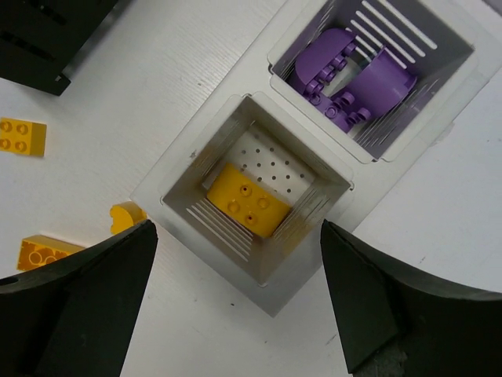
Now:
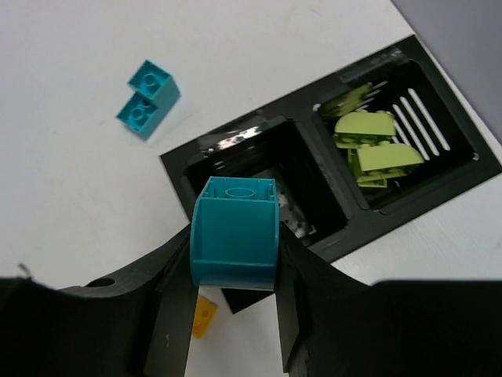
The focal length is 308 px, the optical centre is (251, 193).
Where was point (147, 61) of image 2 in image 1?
out of view
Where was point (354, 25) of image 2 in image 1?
out of view
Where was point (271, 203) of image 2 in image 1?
moved
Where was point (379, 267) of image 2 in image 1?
[179, 26]
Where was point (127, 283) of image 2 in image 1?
on the gripper
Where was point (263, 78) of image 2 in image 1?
out of view
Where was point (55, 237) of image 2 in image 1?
out of view
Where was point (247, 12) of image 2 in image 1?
out of view
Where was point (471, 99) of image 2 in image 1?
out of view
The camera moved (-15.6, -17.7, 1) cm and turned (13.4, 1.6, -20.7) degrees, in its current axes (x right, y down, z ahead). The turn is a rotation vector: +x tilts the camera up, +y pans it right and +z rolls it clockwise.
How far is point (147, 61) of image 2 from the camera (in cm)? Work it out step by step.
Match in image 1: out of view, so can't triangulate
Depth by eye ≈ 29.8 cm
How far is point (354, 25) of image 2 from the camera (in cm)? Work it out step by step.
Match in image 1: out of view, so can't triangulate
Depth by eye ≈ 34.7 cm
